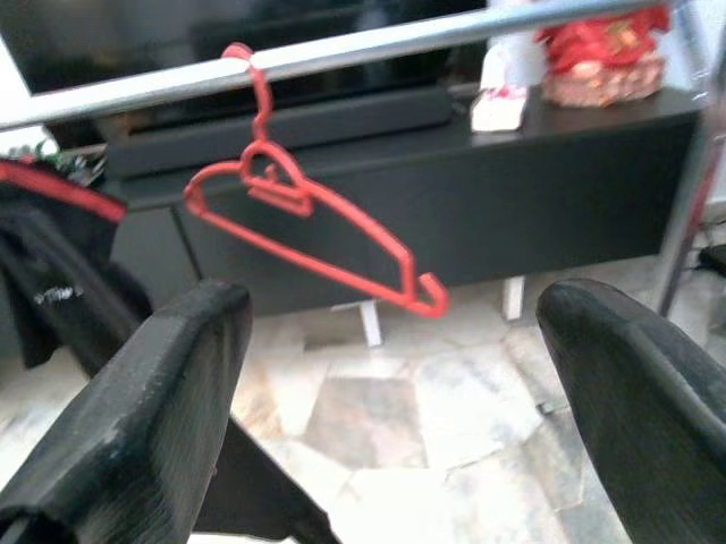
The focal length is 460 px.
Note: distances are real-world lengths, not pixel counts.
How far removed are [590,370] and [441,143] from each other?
909 mm

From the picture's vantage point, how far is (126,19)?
37.56 inches

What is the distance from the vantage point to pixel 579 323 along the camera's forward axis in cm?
8.6

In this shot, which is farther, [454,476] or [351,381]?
[351,381]

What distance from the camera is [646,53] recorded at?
1.002 meters

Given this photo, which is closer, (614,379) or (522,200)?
(614,379)

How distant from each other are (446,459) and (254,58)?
2.884 feet

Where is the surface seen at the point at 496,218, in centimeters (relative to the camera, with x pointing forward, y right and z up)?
(98.2, 28.1, 11.9)

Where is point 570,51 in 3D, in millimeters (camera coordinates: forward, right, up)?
(1012, 455, 493)

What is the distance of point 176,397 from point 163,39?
3.714 ft

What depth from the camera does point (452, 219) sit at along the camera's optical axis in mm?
976

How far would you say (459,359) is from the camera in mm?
1193

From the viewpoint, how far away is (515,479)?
0.917m

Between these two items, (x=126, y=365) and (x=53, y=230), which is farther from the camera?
(x=53, y=230)

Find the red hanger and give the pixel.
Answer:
(307, 227)

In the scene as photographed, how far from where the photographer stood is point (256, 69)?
0.335 metres

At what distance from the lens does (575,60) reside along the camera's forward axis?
3.312ft

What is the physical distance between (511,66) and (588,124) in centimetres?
37.4
